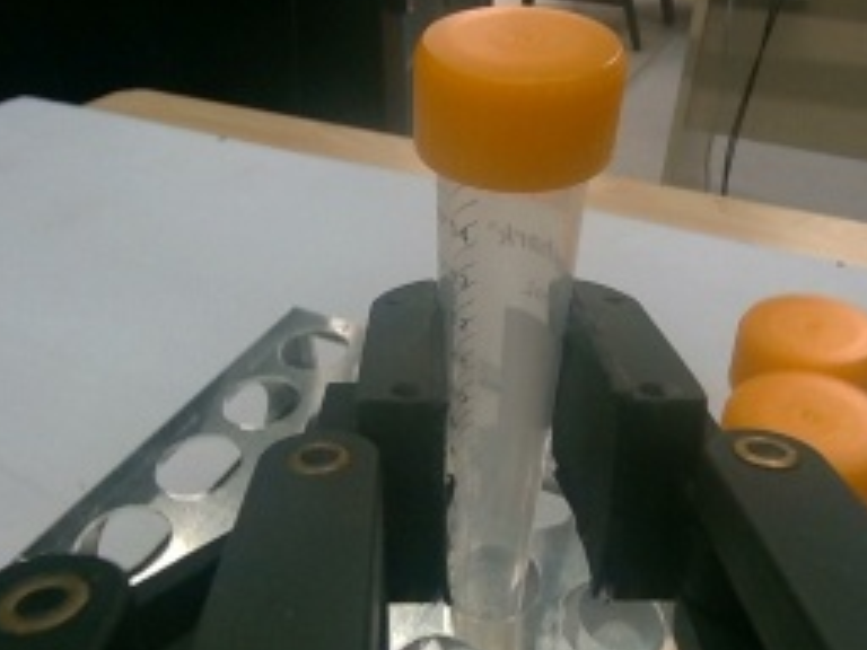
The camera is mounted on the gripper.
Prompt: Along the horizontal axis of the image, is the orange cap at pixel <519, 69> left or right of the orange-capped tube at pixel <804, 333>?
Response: left

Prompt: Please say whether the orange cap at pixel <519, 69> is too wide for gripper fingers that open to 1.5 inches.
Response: No.

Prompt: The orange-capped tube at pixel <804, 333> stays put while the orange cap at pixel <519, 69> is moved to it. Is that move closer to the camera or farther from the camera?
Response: farther

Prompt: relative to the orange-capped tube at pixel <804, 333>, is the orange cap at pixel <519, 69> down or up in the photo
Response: up

